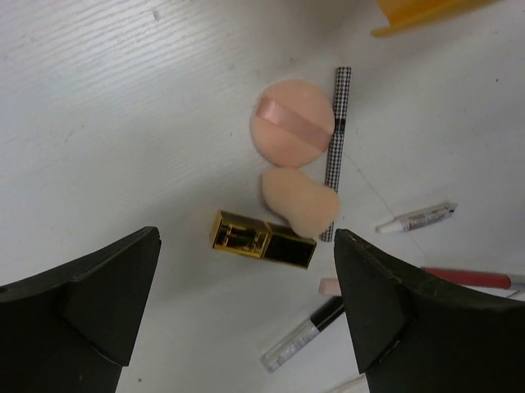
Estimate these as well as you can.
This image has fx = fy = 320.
Side of the thin checked stick at 338,147 with respect to the end effector: left or right?
[A] right
[B] left

A

how far left-right is the round peach puff at 293,128 relative to the hand
[A] right by 3.0 centimeters
[B] left by 3.0 centimeters

A

my fingertips and the gold lipstick at 262,240, less than 14 centimeters apart?
[A] Yes
[B] No

A

Gripper needs to go left or right to reach the peach egg-shaped sponge at 300,201?
[A] right
[B] left

A

Which side would I find the gloss tube at 303,336 on relative to my fingers, left or right?
[A] right
[B] left

A

please estimate depth for the gloss tube at 303,336
[A] 89.4 centimeters
[B] 27.5 centimeters
[C] 15.2 centimeters
[D] 49.6 centimeters

B

Say whether the arm needs to shift left or right to align with the red pencil at 467,277.
[A] left
[B] right

B

How far are the pincers' tips from the small white tube at 416,219?
[A] 17.8 centimeters
[B] 26.6 centimeters

A

